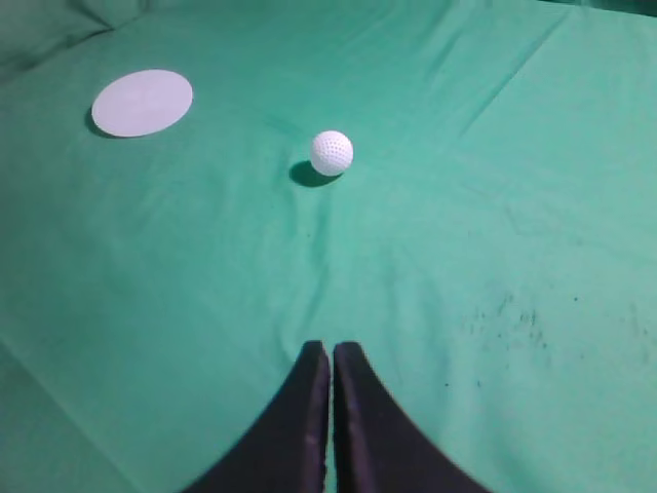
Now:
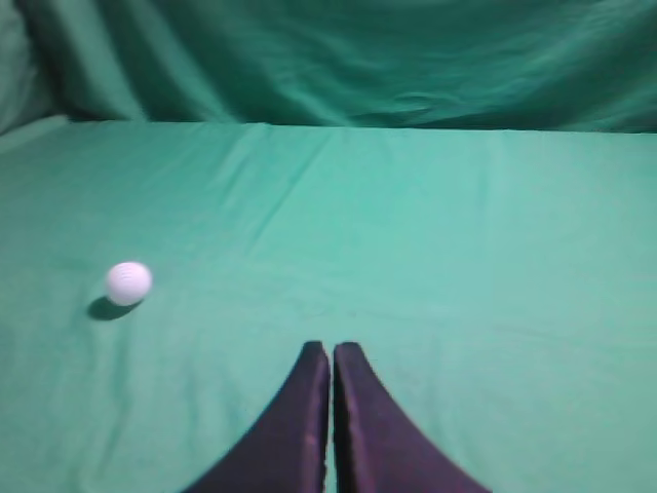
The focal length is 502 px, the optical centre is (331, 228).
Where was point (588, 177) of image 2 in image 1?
out of view
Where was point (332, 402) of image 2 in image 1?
on the gripper
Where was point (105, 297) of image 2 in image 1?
[307, 162]
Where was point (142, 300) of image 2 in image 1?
[343, 173]
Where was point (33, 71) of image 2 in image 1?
out of view
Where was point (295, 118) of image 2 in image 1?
out of view
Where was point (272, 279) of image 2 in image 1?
[482, 180]
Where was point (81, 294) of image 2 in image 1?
[283, 155]
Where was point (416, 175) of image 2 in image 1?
out of view
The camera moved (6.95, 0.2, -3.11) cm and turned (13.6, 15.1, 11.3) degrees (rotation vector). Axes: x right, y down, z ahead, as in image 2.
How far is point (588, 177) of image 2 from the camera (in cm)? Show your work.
Match in image 1: out of view, so can't triangulate
Depth ≈ 54.9 cm
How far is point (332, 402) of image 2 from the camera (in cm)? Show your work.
Match in image 1: it moves with the camera, so can't triangulate
Depth ≈ 9.5 cm
